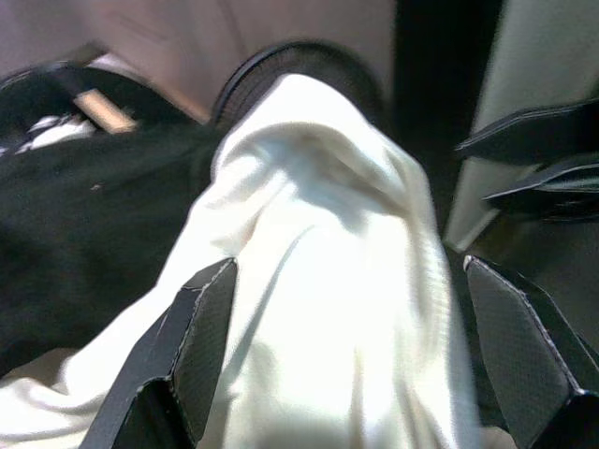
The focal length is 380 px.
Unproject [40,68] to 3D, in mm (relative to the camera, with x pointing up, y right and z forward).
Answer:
(135, -236, 326)

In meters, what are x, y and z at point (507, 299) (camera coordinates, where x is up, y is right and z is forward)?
(-0.018, 0.046, 0.088)

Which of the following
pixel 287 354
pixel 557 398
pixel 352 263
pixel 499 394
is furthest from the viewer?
pixel 352 263

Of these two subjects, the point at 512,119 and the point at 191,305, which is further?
the point at 512,119

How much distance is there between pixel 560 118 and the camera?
0.550 feet

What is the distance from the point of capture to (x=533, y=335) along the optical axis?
0.249 ft

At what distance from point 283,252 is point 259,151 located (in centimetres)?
4.0

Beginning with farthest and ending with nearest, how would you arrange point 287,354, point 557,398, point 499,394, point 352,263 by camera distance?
point 352,263, point 287,354, point 499,394, point 557,398

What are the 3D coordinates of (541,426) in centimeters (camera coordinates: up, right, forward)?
(-3.8, 4.3, 7.1)

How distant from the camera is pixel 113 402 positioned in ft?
0.208

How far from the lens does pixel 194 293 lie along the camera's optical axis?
0.282 ft

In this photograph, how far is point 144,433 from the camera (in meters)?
0.065

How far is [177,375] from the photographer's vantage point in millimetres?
70

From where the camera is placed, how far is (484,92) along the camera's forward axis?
48.8 centimetres

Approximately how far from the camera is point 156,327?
0.077 meters

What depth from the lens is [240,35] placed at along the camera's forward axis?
2.825 feet

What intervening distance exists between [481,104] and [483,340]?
1.571 feet

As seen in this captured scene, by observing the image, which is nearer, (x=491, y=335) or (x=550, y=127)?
(x=491, y=335)

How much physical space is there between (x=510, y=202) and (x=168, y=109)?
368mm

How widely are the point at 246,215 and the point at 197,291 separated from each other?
0.222ft

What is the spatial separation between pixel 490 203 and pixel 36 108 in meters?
0.372

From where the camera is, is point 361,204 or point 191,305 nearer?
point 191,305

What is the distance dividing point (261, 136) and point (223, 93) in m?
0.490
